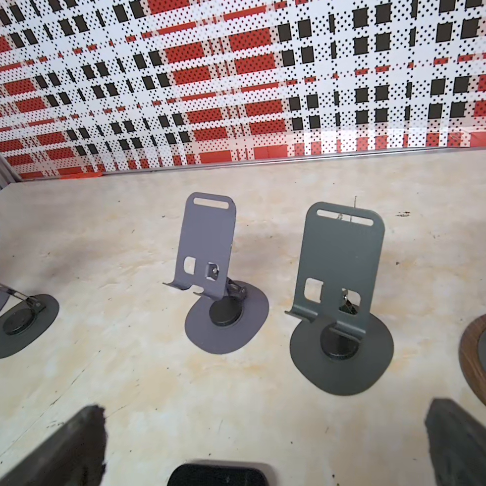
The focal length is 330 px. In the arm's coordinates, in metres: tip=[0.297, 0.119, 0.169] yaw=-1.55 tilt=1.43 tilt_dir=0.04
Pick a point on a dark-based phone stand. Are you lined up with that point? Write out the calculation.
Dark-based phone stand: at (226, 318)
Spot straight below the gripper: below the picture
Error right in the picture ≈ -0.065 m
Error up in the picture ≈ 0.180 m
Picture right, in the arm's axes = (cos(yaw), sin(yaw)) = (cos(-1.55), sin(-1.55)) = (0.021, -1.000)
Picture up, in the arm's axes = (-sin(yaw), cos(yaw)) = (1.000, 0.021)
Move = error right * picture right + error up * picture up = -0.065 * (0.021, -1.000) + 0.180 * (1.000, 0.021) = (0.179, 0.069) m
Goal = tip + move = (0.297, 0.119) + (0.179, 0.069) = (0.476, 0.188) m
Length of the move = sqrt(0.179^2 + 0.069^2) = 0.192 m
Lined up (within 0.02 m)? 0.192 >= 0.02, so no
